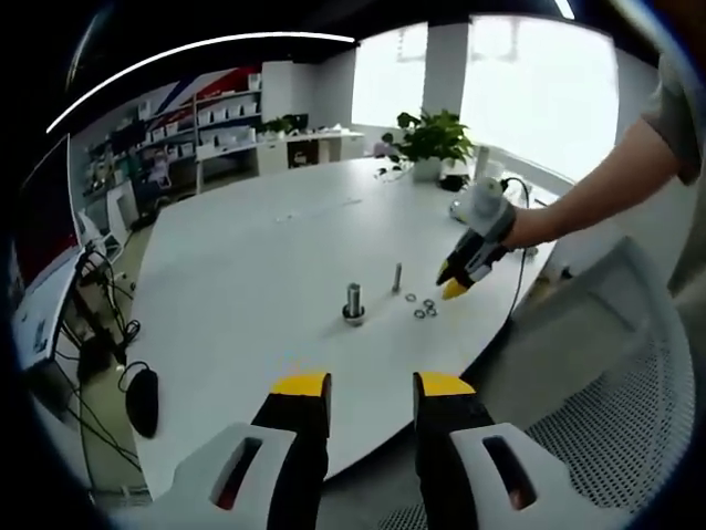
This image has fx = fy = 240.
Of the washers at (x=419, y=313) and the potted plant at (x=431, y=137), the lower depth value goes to the washers.
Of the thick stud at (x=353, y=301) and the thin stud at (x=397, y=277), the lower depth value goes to the thick stud.
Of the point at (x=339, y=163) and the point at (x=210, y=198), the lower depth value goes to the point at (x=210, y=198).
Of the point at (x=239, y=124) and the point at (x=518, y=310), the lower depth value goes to the point at (x=518, y=310).
